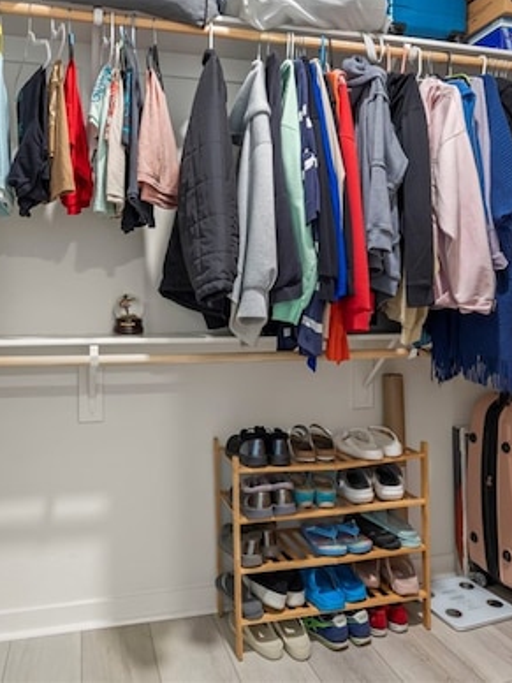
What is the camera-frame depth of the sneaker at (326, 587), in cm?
167.9
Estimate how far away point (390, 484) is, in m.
1.755
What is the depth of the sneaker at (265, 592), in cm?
167.7
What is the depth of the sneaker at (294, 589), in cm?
169.2
